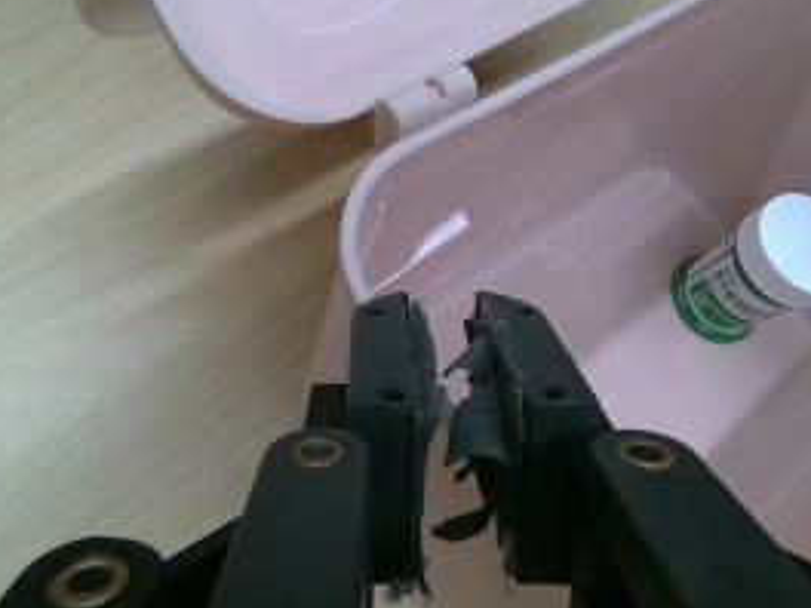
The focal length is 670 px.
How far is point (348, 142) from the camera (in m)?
0.28
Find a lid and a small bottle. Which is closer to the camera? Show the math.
Lid: at (397, 26), depth ≈ 16.6 cm
Small bottle: at (787, 265), depth ≈ 22.7 cm
Compare the depths: 16.6 < 22.7
Answer: lid
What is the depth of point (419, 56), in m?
0.15
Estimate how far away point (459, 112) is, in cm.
11.2
